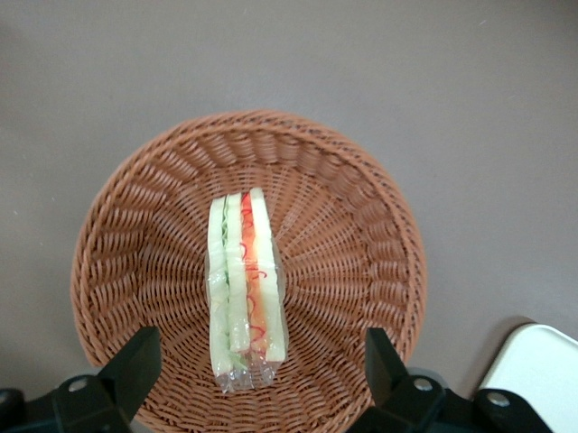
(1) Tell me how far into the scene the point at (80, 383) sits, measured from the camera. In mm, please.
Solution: ~105 mm
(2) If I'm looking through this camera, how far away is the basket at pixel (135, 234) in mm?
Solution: ~313 mm
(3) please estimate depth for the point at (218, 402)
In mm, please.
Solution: ~322 mm
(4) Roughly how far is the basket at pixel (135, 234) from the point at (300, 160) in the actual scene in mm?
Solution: ~162 mm
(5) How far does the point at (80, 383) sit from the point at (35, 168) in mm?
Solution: ~294 mm
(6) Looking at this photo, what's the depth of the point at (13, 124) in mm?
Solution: ~318 mm
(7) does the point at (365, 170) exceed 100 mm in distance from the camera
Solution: yes
